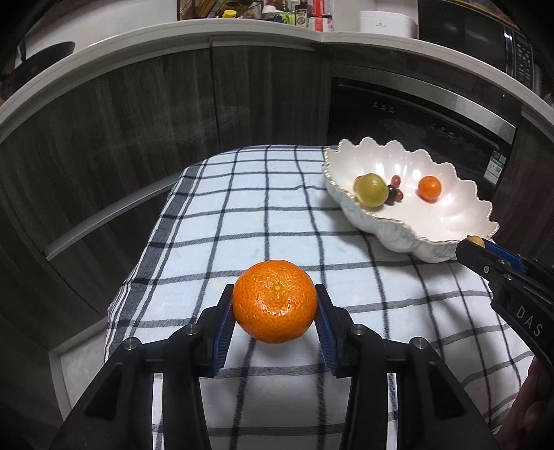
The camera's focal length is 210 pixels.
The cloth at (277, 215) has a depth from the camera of 0.288 m.
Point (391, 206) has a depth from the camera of 0.290 m.
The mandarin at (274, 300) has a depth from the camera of 0.091 m.
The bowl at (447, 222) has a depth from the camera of 0.259 m.
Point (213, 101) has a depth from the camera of 0.436 m.
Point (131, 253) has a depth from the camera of 0.507 m.
